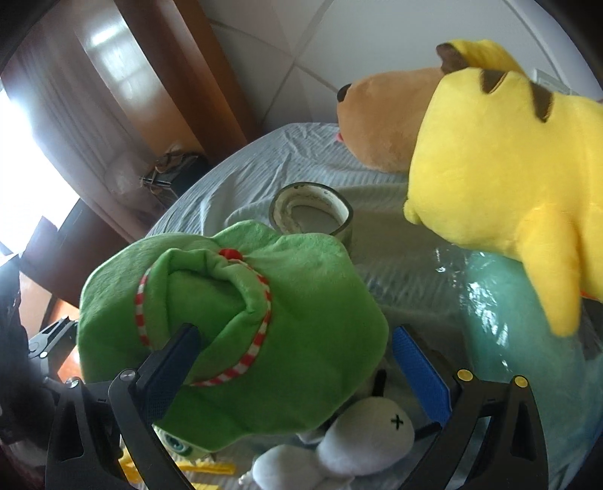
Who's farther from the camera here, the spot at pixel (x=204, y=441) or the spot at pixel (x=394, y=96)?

That would be the spot at pixel (x=394, y=96).

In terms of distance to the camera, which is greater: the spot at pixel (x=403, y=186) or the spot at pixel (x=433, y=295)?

The spot at pixel (x=403, y=186) is further.

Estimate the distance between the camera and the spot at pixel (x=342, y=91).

24.3 centimeters or so.

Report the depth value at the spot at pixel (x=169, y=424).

Around 10.0 centimeters.

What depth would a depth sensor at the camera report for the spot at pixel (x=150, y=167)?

Maybe 61.3 centimeters.

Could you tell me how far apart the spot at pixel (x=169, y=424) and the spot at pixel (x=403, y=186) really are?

~33.3 centimeters

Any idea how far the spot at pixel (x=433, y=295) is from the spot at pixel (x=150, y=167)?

81.4 centimeters or so.

